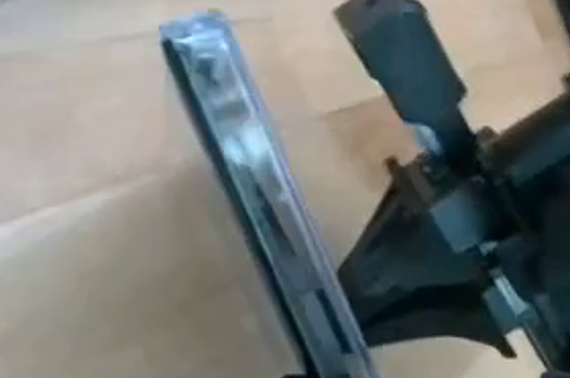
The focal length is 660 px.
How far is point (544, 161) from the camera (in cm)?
20.1
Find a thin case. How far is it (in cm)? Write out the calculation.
Pixel: (298, 301)
Endpoints: (301, 346), (357, 322)
Span in pixels = √((357 - 301)² + (346 - 322)²) = 61 px
True span ≈ 1.2 cm
Distance from the camera = focal length · true span / span in pixels = 660 · 1.2 / 61 = 13.0 cm
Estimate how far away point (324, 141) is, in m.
0.306
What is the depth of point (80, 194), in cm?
21.5
